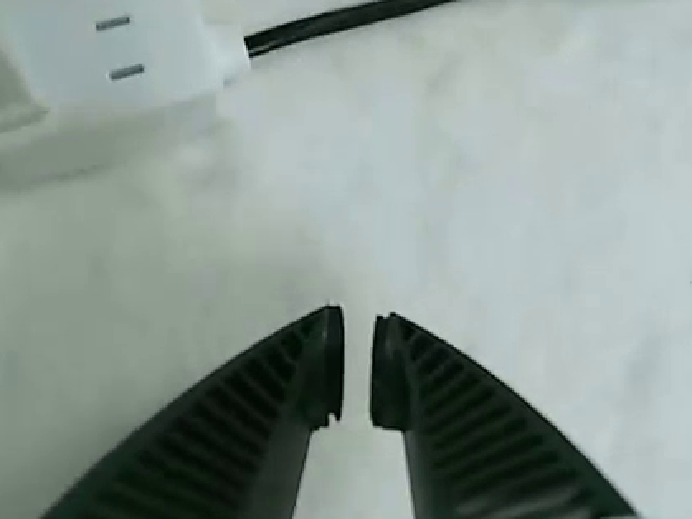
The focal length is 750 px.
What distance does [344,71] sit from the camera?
6.69 inches

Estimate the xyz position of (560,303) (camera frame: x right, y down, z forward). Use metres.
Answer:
(0.046, 0.009, 0.160)

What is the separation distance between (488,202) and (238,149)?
0.185 feet

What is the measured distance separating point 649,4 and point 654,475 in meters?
0.107

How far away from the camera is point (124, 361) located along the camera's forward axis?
156 millimetres

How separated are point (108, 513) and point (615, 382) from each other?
0.358ft

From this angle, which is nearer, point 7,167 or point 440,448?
point 440,448

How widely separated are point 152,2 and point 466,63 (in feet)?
0.235

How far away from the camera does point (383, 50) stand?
0.171 meters

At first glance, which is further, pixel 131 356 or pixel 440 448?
pixel 131 356

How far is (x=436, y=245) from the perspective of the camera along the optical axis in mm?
162

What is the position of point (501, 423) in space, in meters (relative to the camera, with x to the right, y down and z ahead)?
(0.020, 0.021, 0.100)

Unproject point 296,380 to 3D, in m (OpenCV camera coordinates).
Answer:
(-0.007, 0.018, 0.112)

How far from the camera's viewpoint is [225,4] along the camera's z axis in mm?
173

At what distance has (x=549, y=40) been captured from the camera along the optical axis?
0.172m

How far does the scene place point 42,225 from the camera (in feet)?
0.529

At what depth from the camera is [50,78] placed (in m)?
0.156

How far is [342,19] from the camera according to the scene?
170 mm

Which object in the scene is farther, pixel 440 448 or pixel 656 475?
pixel 656 475

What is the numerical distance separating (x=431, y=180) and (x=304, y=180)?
1.11 inches
